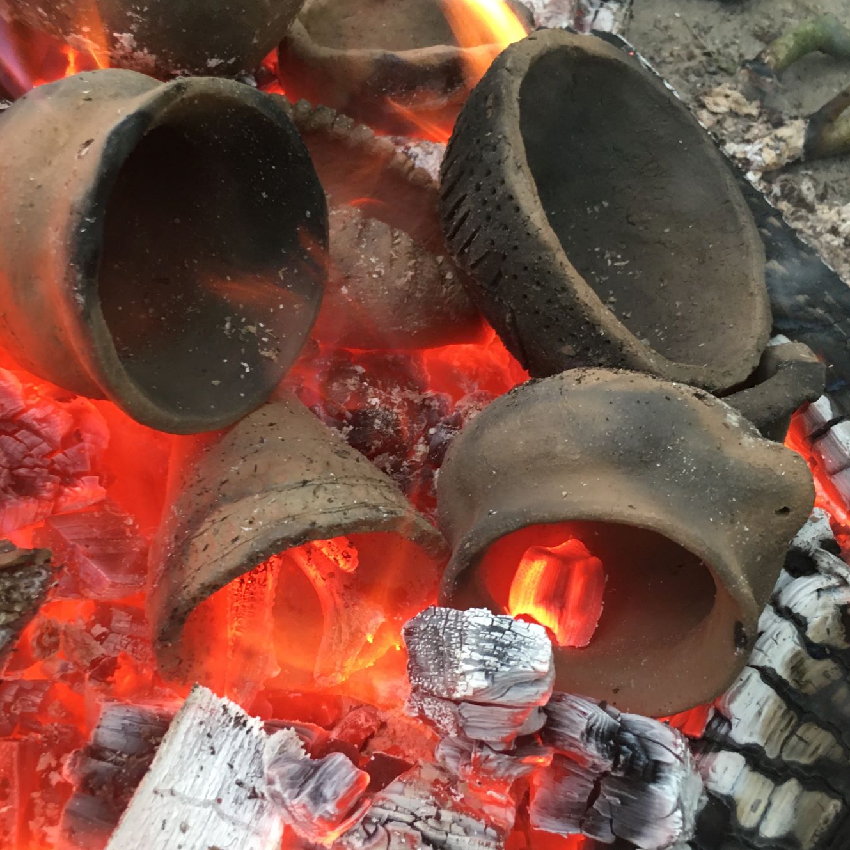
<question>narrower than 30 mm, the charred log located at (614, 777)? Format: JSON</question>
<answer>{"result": false}</answer>
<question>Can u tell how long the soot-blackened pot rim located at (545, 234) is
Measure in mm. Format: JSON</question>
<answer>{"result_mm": 142}</answer>
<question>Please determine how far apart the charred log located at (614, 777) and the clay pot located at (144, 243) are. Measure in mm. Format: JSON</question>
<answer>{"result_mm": 249}</answer>
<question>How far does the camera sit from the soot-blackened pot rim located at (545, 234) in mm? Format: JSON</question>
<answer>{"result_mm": 413}</answer>
